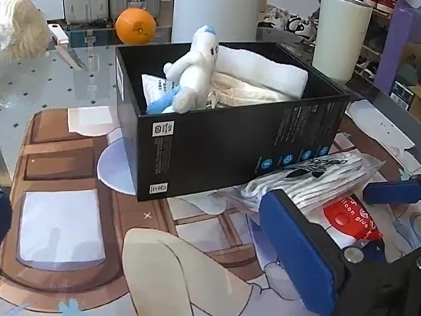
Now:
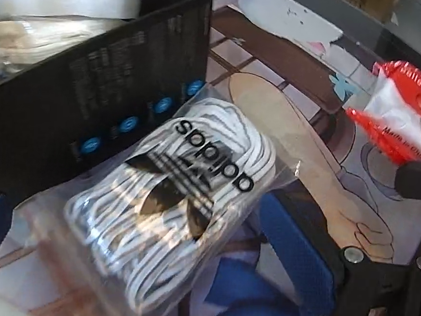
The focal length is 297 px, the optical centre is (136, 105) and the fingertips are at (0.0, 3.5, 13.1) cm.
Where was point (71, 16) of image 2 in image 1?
[269, 87]
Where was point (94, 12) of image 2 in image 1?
[284, 89]
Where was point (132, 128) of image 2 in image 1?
[288, 162]
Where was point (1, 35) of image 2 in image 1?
[220, 83]
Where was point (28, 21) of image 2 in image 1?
[241, 81]
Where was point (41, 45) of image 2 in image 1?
[246, 97]
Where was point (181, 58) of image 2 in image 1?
[325, 129]
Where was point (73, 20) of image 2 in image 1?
[269, 89]
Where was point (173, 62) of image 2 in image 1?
[322, 130]
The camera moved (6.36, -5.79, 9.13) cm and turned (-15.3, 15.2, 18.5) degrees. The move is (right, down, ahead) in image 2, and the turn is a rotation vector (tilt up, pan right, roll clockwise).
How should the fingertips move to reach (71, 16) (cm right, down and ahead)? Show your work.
Match in image 1: (269, 87)
Lens distortion: too large to triangulate
Depth ≈ 14.9 cm
Right of the camera ≈ -3.4 cm
Down from the camera ≈ -4.7 cm
Offset = (right, down, depth) − fingertips = (-3.4, -4.7, 14.9) − (0.0, 3.5, 13.1) = (-3.4, -8.2, 1.8) cm
Between the fingers? no
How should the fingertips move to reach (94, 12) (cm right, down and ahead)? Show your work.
Match in image 1: (284, 89)
Lens distortion: too large to triangulate
Depth ≈ 14.4 cm
Right of the camera ≈ -2.1 cm
Down from the camera ≈ -4.7 cm
Offset = (right, down, depth) − fingertips = (-2.1, -4.7, 14.4) − (0.0, 3.5, 13.1) = (-2.1, -8.2, 1.3) cm
Between the fingers? no
